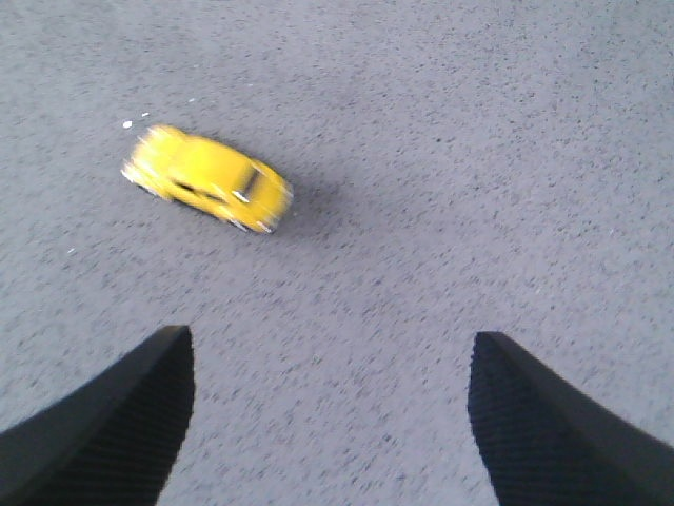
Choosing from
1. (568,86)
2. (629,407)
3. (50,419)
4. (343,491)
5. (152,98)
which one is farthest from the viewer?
(568,86)

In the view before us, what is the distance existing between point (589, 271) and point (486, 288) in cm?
7.7

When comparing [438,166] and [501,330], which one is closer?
[501,330]

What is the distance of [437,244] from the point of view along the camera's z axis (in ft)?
1.221

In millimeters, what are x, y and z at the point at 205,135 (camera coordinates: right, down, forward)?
(-95, -79, 388)

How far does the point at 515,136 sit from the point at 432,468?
24.9 cm

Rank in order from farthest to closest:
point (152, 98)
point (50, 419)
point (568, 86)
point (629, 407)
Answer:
point (568, 86)
point (152, 98)
point (629, 407)
point (50, 419)

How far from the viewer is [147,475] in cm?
9.5

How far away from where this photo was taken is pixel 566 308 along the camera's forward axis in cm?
36.3

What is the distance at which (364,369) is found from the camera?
0.340 m

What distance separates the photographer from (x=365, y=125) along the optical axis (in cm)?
40.0

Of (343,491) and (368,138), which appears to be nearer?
(343,491)

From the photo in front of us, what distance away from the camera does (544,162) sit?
1.309ft

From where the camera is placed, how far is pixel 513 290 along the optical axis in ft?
1.196

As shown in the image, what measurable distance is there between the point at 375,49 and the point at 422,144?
0.303ft

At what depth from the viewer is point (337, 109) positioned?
1.321 ft

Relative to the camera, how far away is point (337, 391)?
33.4 cm

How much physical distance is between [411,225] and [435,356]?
0.094 m

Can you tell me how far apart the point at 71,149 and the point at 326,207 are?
7.45 inches

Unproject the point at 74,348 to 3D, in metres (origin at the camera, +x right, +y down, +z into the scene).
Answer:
(-0.165, 0.068, 0.333)

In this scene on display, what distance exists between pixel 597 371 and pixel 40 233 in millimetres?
387

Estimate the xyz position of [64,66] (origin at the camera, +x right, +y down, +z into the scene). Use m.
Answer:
(-0.205, -0.132, 0.399)
